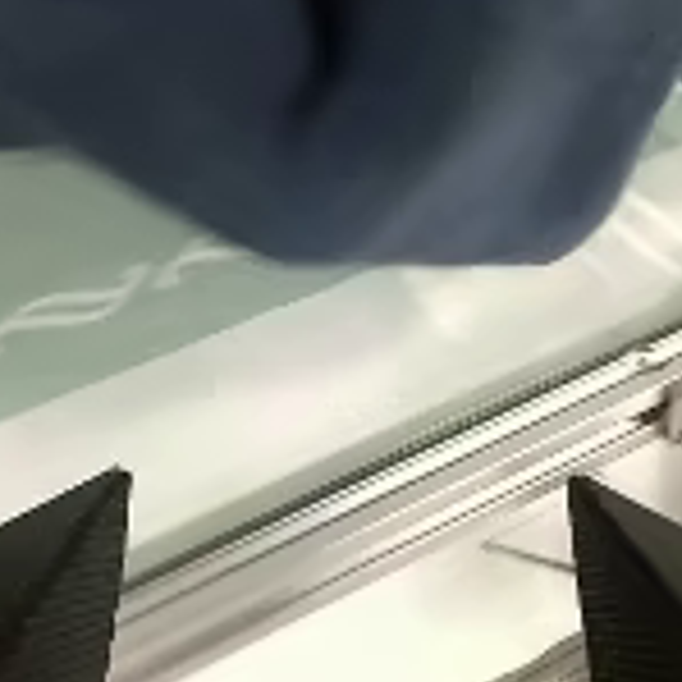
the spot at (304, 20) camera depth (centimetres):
18.5
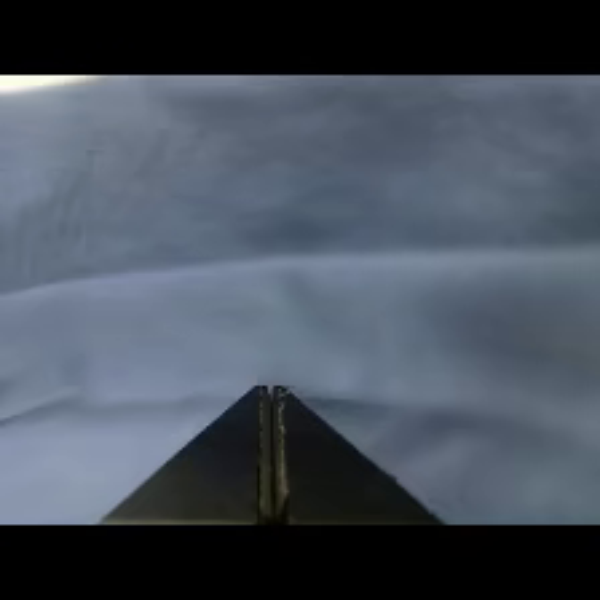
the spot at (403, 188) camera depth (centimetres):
27.2
